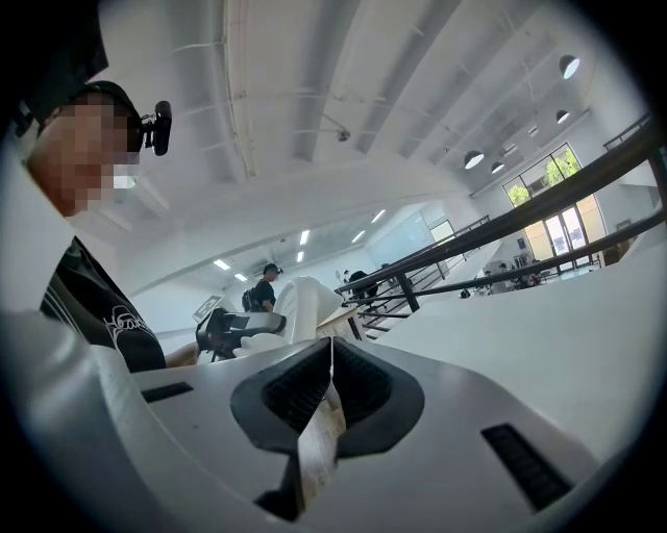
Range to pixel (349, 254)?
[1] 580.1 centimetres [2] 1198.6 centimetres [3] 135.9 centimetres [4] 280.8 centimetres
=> [1] 580.1 centimetres
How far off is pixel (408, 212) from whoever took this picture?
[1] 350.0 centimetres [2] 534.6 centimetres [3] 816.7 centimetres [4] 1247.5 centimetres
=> [2] 534.6 centimetres
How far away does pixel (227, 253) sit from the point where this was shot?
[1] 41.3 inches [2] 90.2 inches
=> [2] 90.2 inches
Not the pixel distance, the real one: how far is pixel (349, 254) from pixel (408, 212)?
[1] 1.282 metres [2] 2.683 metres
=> [2] 2.683 metres
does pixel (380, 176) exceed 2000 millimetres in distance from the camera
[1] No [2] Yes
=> [2] Yes
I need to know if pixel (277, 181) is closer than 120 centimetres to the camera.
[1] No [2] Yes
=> [1] No
